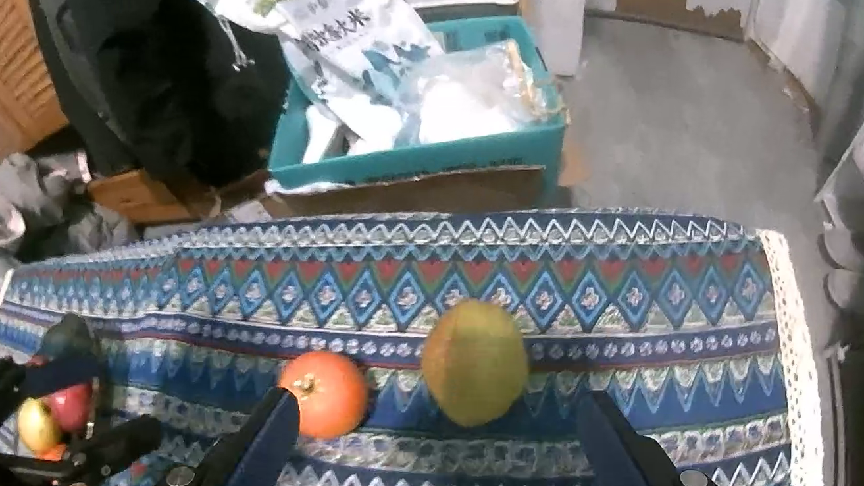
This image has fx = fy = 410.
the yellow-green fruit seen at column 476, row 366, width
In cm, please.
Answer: 6.9 cm.
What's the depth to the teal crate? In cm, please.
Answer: 42.9 cm.
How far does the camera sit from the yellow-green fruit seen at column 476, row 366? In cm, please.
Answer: 24.3 cm.
